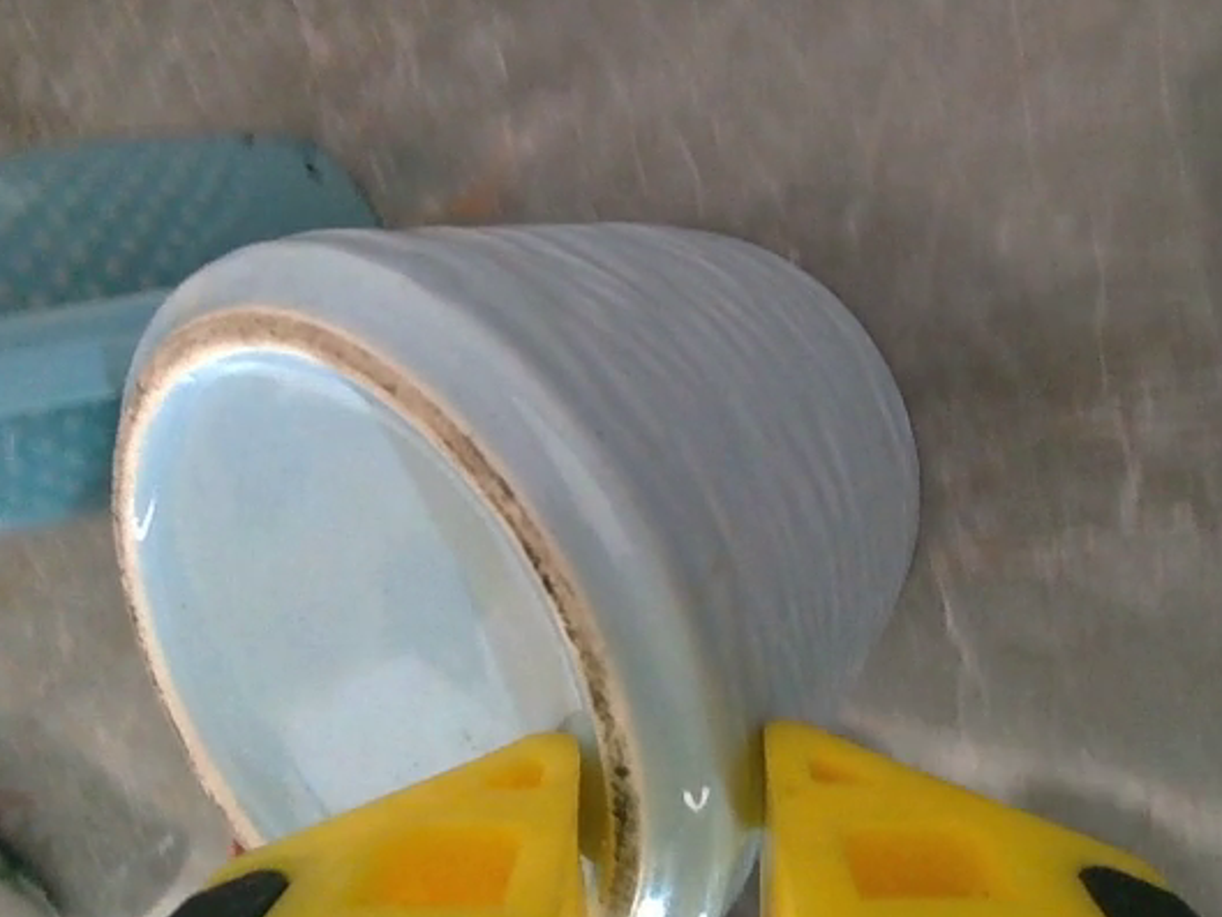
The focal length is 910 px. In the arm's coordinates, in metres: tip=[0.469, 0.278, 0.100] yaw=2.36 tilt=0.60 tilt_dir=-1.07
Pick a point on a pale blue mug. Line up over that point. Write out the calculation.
Pale blue mug: pixel (694, 416)
Where the gripper would land: (682, 770)
Offset right in the picture ≈ -0.006 m
Offset up in the picture ≈ 0.035 m
Picture right, in the arm's axes = (cos(yaw), sin(yaw)) = (cos(2.36), sin(2.36)) = (-0.710, 0.704)
Picture up, in the arm's axes = (-sin(yaw), cos(yaw)) = (-0.704, -0.710)
Move = offset right × picture right + offset up × picture up = -0.006 × (-0.710, 0.704) + 0.035 × (-0.704, -0.710) = (-0.020, -0.029) m
Target = tip + move = (0.469, 0.278) + (-0.020, -0.029) = (0.449, 0.249) m
Length of the move = √((-0.020)² + (-0.029)²) = 0.035 m
Lined up to begin with (within 0.02 m)? 0.035 ≥ 0.02, so no
